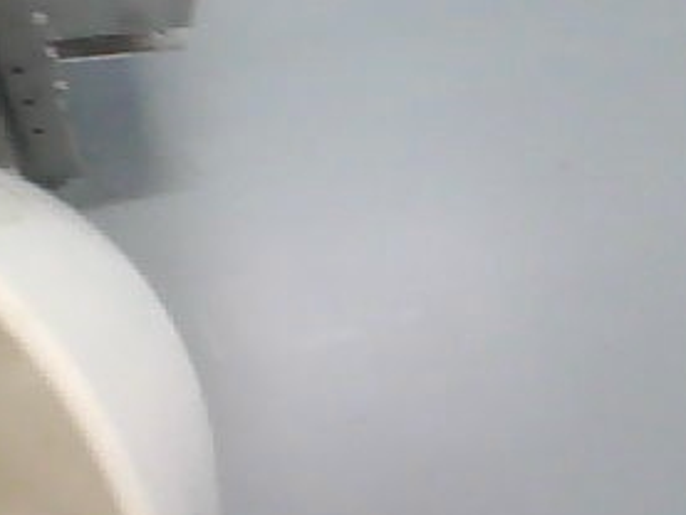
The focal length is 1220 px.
Is the spot at [323, 53] out past 2 m from the camera?
a) No b) Yes
-> a)
In this picture, how far from the camera is the spot at [221, 293]?
a) 0.35 m b) 0.63 m c) 1.16 m
-> c)
Distance of the spot at [100, 162] from the lens?
a) 1.20 m b) 3.13 m c) 1.94 m
-> a)
What's the distance between the spot at [536, 231] and the spot at [451, 100]?
a) 0.16 m b) 0.30 m
-> a)
the spot at [536, 231] further than 0.9 m from cam
a) No b) Yes
-> b)
